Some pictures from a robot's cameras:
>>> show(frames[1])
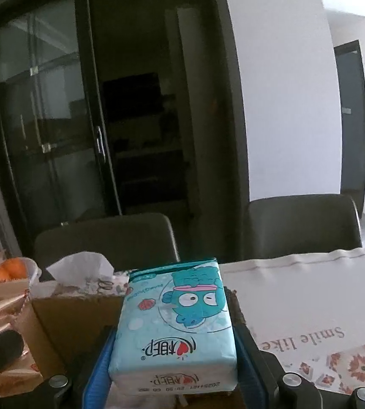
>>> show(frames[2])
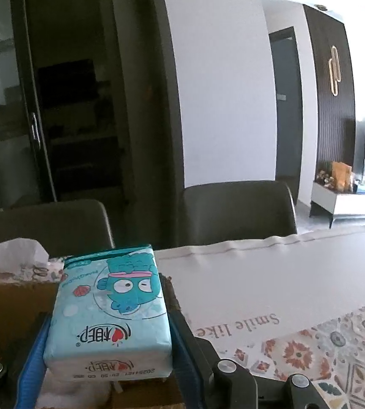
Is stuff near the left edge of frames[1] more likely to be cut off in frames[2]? yes
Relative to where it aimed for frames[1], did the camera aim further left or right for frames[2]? right
